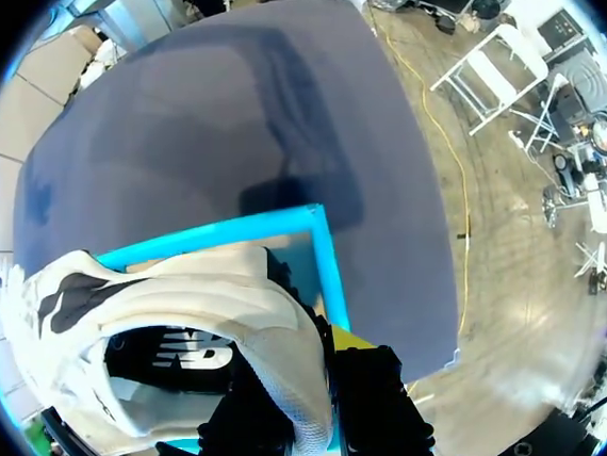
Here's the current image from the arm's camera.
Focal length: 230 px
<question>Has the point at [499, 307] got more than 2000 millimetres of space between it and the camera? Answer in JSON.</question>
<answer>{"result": false}</answer>
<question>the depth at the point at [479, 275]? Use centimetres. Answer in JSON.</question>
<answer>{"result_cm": 110.9}</answer>
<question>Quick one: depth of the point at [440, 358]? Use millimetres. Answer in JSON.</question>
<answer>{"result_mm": 324}</answer>
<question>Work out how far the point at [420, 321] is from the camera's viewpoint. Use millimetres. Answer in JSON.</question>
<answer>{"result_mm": 329}</answer>
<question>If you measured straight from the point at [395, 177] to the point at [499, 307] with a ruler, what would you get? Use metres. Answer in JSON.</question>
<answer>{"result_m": 1.608}</answer>
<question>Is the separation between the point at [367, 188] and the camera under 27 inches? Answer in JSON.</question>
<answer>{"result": true}</answer>
